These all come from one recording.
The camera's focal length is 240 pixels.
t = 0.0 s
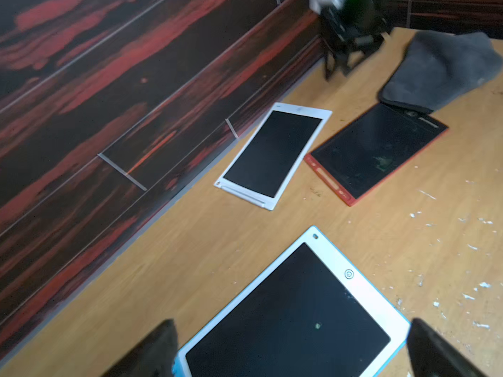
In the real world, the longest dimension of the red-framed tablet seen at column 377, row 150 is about 216 millimeters.
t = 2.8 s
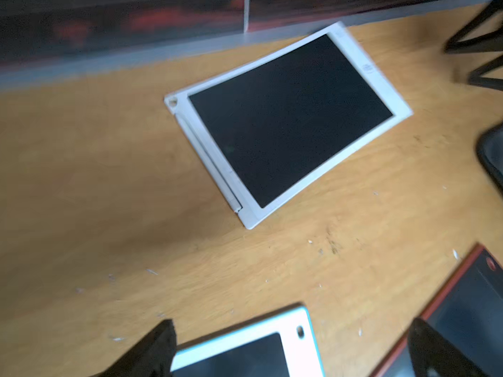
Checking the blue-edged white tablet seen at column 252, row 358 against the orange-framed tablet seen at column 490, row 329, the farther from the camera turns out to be the orange-framed tablet.
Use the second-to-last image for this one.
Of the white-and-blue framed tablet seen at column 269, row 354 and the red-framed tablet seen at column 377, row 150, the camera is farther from the red-framed tablet.
